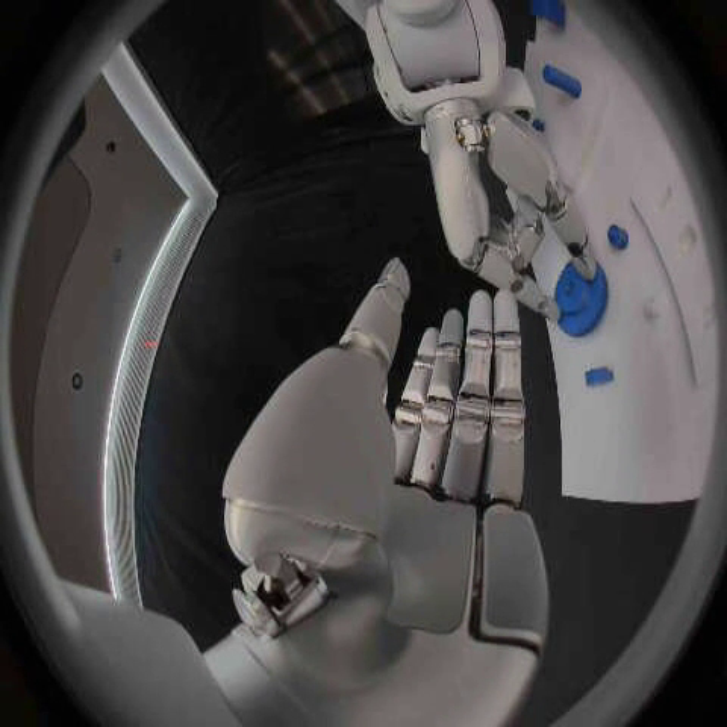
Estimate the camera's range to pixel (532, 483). about 220 mm
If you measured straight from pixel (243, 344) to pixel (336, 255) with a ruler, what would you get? about 473 mm
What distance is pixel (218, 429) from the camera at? about 655 mm
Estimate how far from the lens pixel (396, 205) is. about 813 mm
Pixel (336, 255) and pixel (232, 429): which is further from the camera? pixel (336, 255)
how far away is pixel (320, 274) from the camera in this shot about 764 mm
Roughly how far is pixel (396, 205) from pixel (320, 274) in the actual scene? about 421 mm
